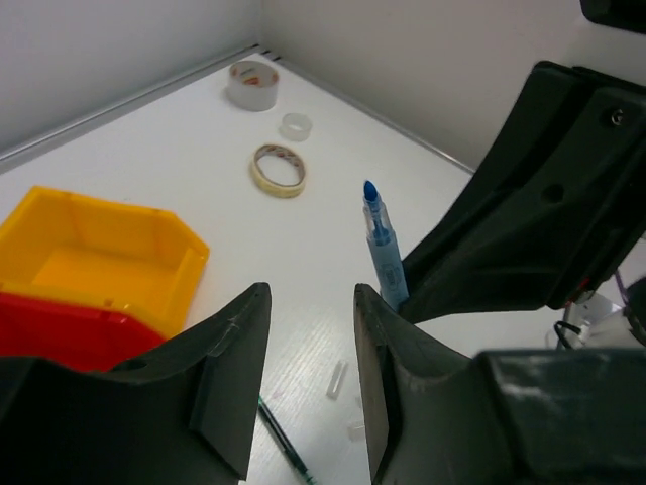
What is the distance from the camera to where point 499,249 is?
167mm

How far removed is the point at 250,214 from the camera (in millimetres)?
528

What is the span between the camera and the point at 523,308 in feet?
0.631

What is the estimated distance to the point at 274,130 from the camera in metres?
0.646

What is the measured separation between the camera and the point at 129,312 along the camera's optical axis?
0.331 meters

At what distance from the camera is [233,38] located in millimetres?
797

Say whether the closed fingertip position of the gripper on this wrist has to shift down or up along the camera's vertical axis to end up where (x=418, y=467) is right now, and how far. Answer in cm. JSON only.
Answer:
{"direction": "down", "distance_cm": 1.7}

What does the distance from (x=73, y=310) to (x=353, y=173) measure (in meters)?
0.431

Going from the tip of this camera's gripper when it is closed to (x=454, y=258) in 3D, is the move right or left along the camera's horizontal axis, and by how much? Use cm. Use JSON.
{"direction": "right", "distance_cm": 6.1}

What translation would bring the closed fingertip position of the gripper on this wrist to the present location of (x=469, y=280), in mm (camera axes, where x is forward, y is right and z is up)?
(25, 70, 2)

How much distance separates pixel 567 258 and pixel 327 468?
0.982ft

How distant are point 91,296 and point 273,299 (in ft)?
0.622

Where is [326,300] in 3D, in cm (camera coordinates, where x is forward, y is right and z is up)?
(47.7, 0.1, -6.4)

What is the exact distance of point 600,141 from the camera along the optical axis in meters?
0.146

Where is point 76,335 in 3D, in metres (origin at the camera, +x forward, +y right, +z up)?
(0.342, -0.219, -0.078)

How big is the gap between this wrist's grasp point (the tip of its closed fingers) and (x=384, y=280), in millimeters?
31

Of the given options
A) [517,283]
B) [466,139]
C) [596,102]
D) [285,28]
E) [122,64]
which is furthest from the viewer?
[285,28]

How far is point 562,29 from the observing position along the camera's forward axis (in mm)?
578

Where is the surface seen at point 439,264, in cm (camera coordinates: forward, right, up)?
(17.2, 4.9, -0.7)

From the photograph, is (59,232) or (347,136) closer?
(59,232)

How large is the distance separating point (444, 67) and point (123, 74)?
0.543 m

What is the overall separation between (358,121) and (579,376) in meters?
0.723

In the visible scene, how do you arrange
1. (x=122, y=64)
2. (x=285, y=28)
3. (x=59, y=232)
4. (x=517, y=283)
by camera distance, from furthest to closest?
(x=285, y=28) → (x=122, y=64) → (x=59, y=232) → (x=517, y=283)

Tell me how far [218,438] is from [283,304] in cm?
38.2

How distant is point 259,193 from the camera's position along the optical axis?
0.555 meters

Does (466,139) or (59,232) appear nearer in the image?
(59,232)

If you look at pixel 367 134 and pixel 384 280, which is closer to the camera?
pixel 384 280
